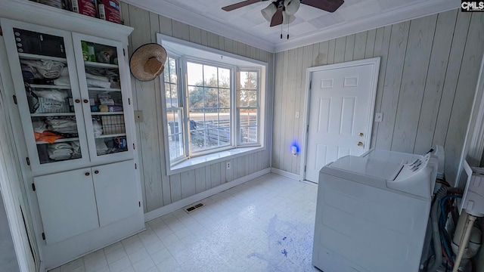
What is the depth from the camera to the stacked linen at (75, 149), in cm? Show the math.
Edge pixels: (75, 140), (77, 158)
Real size parallel to the image plane ≈ 15.8 cm
Size in the image = √((77 − 75)² + (158 − 140)²) = 18 px
Focal length ≈ 190 px
Distance = focal length × real size / size in the image = 190 × 15.8 / 18 = 166.8 cm
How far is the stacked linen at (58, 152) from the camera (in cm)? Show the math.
Edge pixels: (47, 151), (73, 151)
Real size parallel to the image plane ≈ 22.4 cm
Size in the image = 73 − 47 = 26 px
Distance = focal length × real size / size in the image = 190 × 22.4 / 26 = 163.7 cm
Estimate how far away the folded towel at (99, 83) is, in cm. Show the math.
Edge pixels: (86, 81), (110, 85)
Real size parallel to the image plane ≈ 22.3 cm
Size in the image = √((110 − 86)² + (85 − 81)²) = 24 px
Distance = focal length × real size / size in the image = 190 × 22.3 / 24 = 176.5 cm
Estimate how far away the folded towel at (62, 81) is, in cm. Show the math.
Edge pixels: (53, 81), (69, 81)
Real size parallel to the image plane ≈ 13.7 cm
Size in the image = 69 − 53 = 16 px
Distance = focal length × real size / size in the image = 190 × 13.7 / 16 = 162.7 cm
